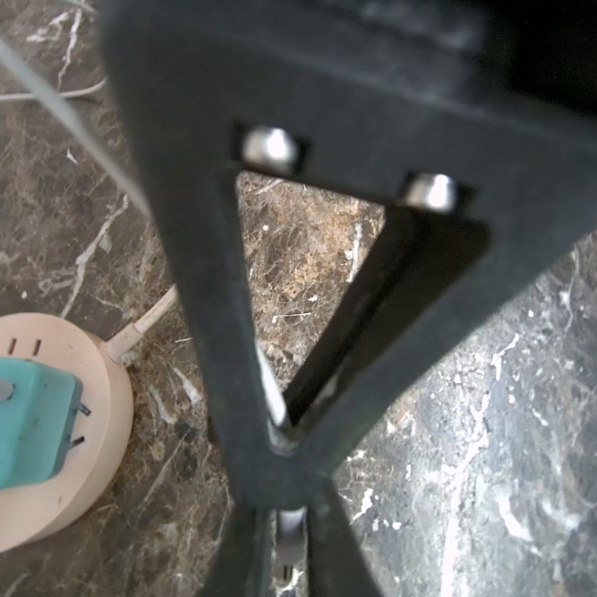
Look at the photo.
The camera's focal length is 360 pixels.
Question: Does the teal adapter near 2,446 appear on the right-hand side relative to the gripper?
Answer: no

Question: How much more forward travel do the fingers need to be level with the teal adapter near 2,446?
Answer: 0.020 m

